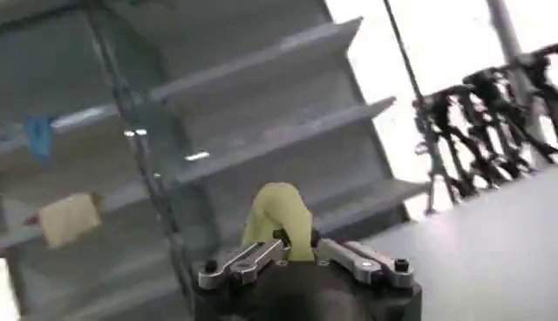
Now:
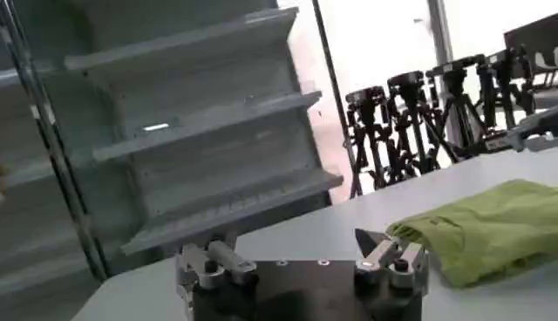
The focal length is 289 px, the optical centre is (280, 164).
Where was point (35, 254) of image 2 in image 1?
[121, 278]
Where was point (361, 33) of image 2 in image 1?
[417, 38]
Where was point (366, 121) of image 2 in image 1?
[441, 124]
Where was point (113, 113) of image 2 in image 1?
[185, 138]
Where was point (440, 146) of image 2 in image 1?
[528, 144]
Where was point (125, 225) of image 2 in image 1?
[205, 246]
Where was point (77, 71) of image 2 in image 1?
[158, 100]
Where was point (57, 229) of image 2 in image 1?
[139, 254]
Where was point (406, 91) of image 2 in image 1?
[482, 89]
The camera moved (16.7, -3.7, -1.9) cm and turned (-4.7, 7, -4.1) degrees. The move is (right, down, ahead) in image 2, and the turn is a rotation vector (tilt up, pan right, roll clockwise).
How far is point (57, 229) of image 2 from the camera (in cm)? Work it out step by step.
In image 1: (139, 254)
Lens distortion: small
With the camera's turn undone = (139, 254) rotated by (4.7, -7, 4.1) degrees = (90, 222)
Parallax in x = 90 − 57 = 33 px
Pixels from centre = 90 − 280 = -190 px
Depth = (focal length × move right − pixels from centre × move ahead) ÷ parallax = (289 × 16.7 − (-190) × (-1.9)) ÷ 33 = (4826.3 − 361) ÷ 33 = 4465.3 ÷ 33 = 135.3 cm
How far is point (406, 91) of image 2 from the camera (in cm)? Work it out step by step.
In image 1: (482, 89)
Lens distortion: small
With the camera's turn undone = (482, 89) rotated by (4.7, -7, 4.1) degrees = (442, 83)
Parallax in x = 442 − 406 = 36 px
Pixels from centre = 442 − 280 = 162 px
Depth = (focal length × move right − pixels from centre × move ahead) ÷ parallax = (289 × 16.7 − 162 × (-1.9)) ÷ 36 = (4826.3 − (-307.8)) ÷ 36 = 5134.1 ÷ 36 = 142.6 cm
